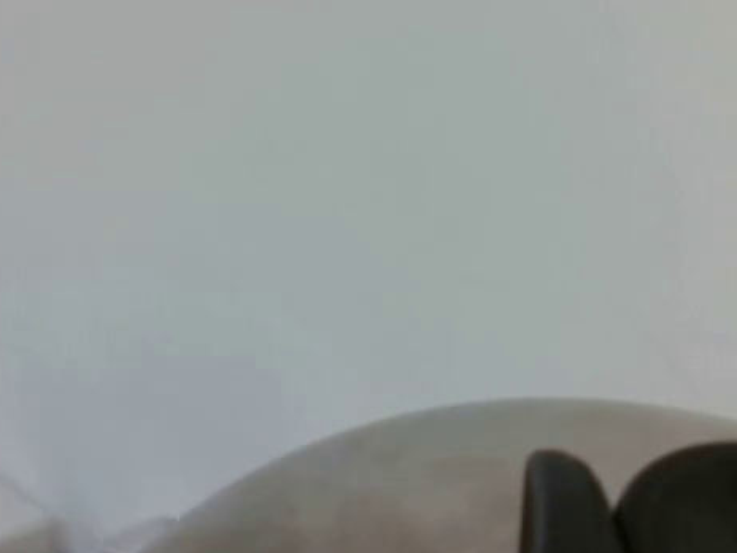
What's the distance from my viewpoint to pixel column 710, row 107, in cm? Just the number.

33.8

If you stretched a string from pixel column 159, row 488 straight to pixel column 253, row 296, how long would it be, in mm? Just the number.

186

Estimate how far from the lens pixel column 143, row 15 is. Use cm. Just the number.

54.2

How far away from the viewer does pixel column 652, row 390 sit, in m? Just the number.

0.376

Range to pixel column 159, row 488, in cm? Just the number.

64.4

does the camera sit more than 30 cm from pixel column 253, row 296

yes

